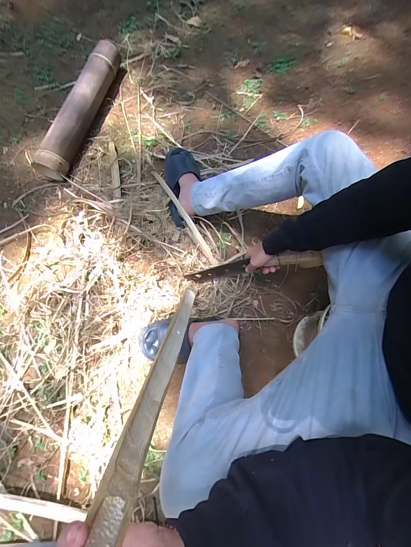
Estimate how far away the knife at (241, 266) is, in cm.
71.6
